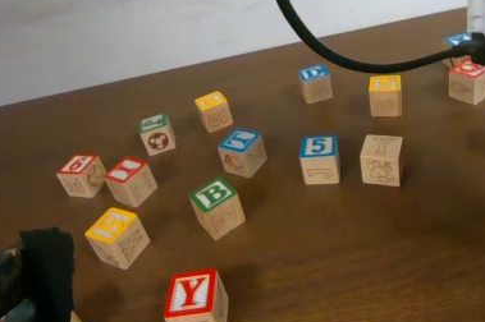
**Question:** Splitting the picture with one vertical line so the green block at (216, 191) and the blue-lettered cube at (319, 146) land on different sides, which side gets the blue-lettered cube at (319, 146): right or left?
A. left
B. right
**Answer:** B

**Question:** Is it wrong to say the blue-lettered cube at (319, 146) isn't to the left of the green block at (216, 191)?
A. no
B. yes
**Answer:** A

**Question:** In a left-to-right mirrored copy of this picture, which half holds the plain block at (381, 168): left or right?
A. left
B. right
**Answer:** A

